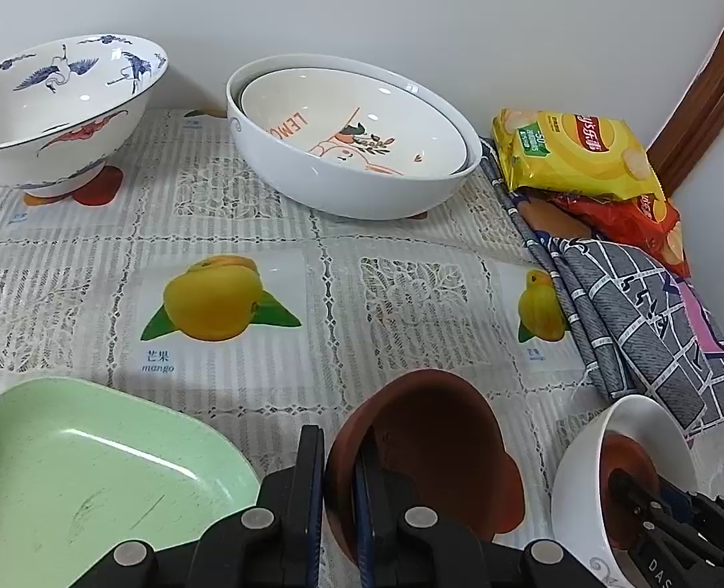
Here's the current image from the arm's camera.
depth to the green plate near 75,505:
12.7 cm
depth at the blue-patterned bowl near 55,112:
25.8 cm
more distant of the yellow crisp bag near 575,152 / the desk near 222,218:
the yellow crisp bag
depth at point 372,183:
23.8 cm
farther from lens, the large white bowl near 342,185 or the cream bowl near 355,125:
the cream bowl
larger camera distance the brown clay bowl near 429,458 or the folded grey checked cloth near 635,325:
the folded grey checked cloth
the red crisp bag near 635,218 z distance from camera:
38.3 cm
